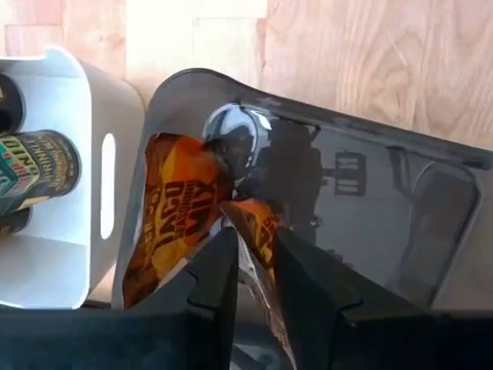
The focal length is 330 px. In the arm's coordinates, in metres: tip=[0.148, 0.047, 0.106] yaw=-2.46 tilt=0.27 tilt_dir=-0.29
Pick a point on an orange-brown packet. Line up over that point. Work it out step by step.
Orange-brown packet: at (184, 210)
Spot straight below the gripper: (265, 194)
Error right in the picture ≈ -0.037 m
Error up in the picture ≈ 0.003 m
Picture right, in the arm's axes = (cos(yaw), sin(yaw)) = (cos(-2.46), sin(-2.46)) = (-0.777, -0.630)
Picture up, in the arm's axes = (-sin(yaw), cos(yaw)) = (0.630, -0.777)
Move = error right × picture right + error up × picture up = -0.037 × (-0.777, -0.630) + 0.003 × (0.630, -0.777) = (0.031, 0.021) m
Target = tip + move = (0.148, 0.047) + (0.031, 0.021) = (0.179, 0.068) m
Length of the move = √(0.031² + 0.021²) = 0.037 m
Lined up before the move (within 0.02 m)? 0.037 ≥ 0.02, so no
